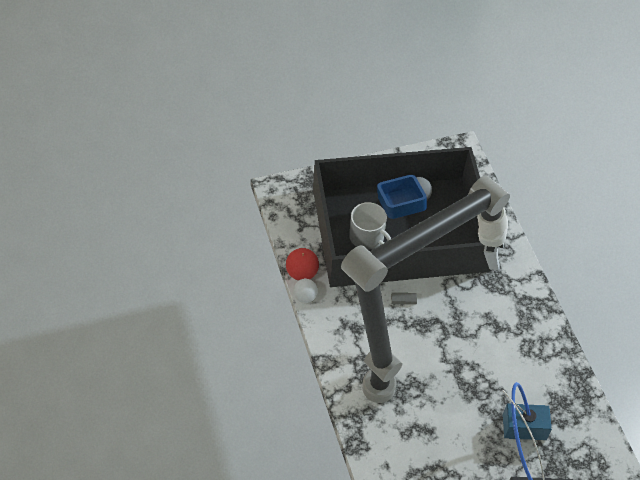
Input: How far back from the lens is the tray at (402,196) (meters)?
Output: 2.76 metres
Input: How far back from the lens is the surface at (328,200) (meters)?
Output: 2.85 metres
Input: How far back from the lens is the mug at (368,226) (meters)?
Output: 2.80 metres
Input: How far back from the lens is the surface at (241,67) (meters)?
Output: 4.07 metres
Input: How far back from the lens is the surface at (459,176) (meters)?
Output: 2.89 metres
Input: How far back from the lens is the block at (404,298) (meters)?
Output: 2.67 metres
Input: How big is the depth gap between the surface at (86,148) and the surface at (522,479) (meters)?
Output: 1.53 metres
